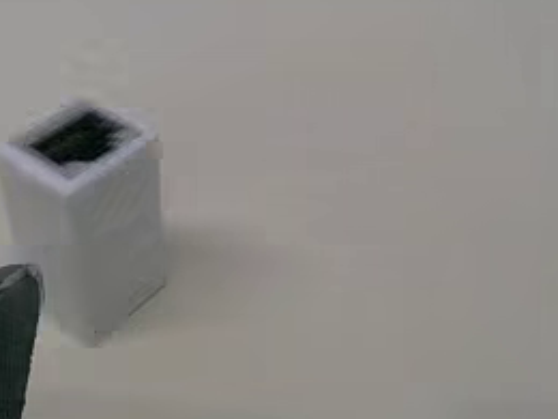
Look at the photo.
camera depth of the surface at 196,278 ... 15.7 cm
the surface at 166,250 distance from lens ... 14.9 cm
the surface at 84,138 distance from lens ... 13.6 cm
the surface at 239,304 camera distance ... 15.2 cm
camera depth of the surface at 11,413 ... 8.9 cm
